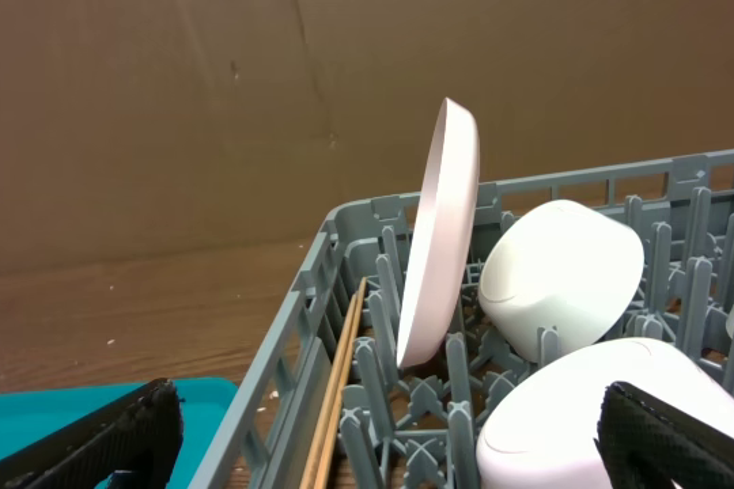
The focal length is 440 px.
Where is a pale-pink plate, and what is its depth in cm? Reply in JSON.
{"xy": [449, 192], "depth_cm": 22.2}
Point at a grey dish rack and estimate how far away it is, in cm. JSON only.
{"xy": [702, 224], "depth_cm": 37.0}
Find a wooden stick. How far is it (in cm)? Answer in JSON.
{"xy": [355, 310], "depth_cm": 41.8}
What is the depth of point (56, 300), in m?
0.618
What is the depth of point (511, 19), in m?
0.519
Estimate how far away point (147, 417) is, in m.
0.082
